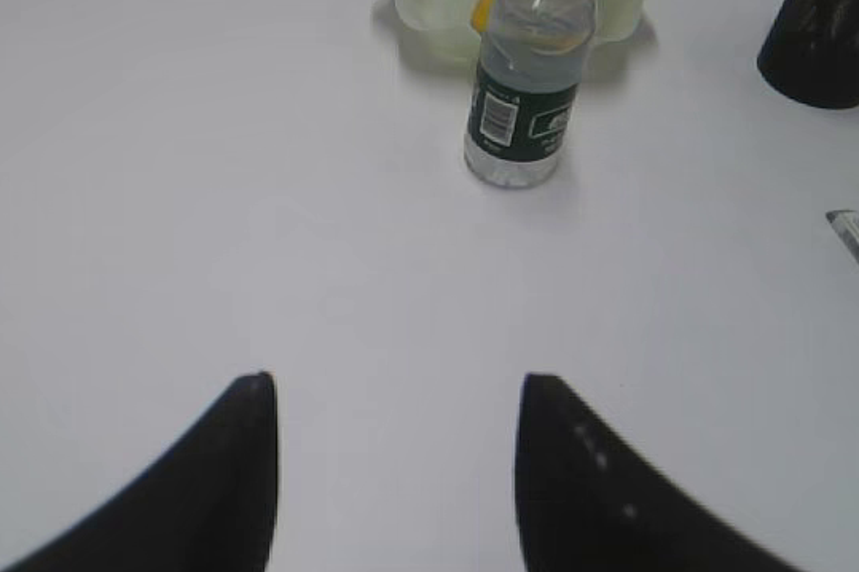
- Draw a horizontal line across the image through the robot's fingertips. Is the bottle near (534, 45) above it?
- Yes.
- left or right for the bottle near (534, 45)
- Right, I think.
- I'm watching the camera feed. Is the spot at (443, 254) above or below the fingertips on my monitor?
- In the photo, the spot at (443, 254) is above the fingertips.
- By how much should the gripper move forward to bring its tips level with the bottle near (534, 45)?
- Close to 31.2 cm.
